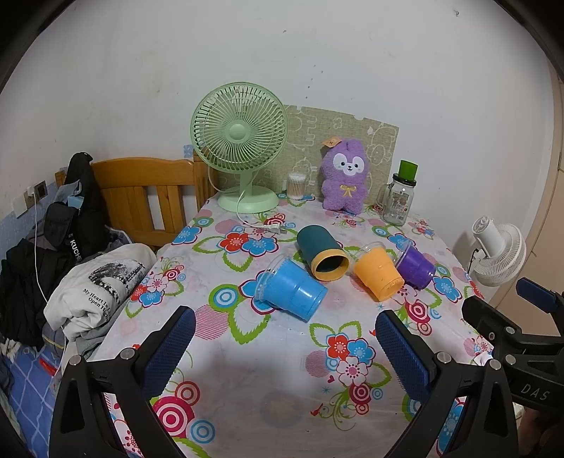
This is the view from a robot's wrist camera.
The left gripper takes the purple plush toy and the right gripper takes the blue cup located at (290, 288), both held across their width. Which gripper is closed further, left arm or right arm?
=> Right arm.
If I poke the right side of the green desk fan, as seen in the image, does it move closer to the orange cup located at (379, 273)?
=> No.
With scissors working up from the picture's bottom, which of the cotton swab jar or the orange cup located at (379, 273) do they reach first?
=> The orange cup.
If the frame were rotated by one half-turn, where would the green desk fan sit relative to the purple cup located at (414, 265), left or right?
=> Right.
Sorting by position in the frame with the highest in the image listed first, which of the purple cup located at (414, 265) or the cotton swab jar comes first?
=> The cotton swab jar.
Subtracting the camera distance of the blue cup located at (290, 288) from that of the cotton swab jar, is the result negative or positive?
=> Positive.
